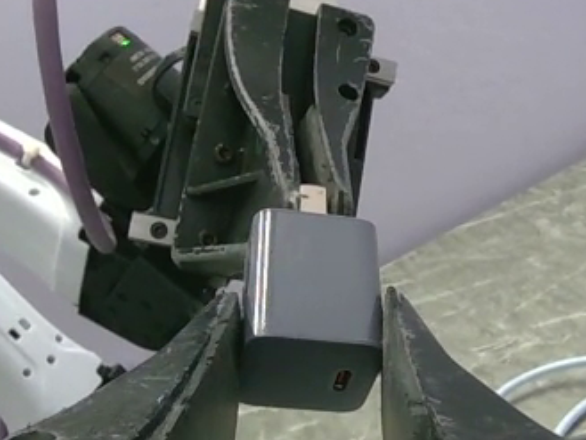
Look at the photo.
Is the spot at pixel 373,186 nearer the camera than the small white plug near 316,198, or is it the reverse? small white plug near 316,198
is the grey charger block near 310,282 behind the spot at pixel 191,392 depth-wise yes
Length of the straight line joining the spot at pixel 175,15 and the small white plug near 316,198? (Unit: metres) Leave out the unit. 0.584
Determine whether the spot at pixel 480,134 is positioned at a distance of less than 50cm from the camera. no
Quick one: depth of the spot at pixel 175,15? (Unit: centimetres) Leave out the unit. 70.5
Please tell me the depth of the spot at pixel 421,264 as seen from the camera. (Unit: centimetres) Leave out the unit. 76.0
